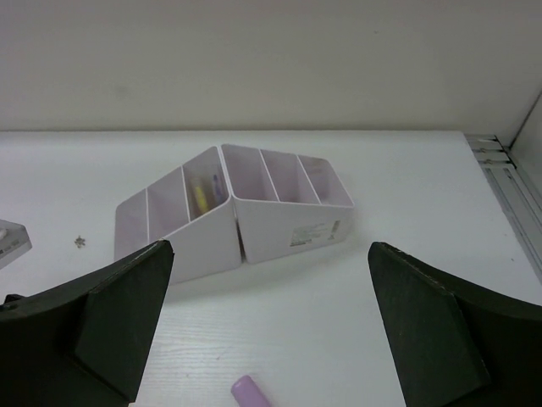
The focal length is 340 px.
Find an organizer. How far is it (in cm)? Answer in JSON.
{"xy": [283, 207], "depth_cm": 36.8}
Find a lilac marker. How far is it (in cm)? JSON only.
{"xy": [247, 393], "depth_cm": 32.7}
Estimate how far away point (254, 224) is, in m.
0.377
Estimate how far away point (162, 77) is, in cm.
56.0
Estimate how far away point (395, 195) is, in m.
0.508
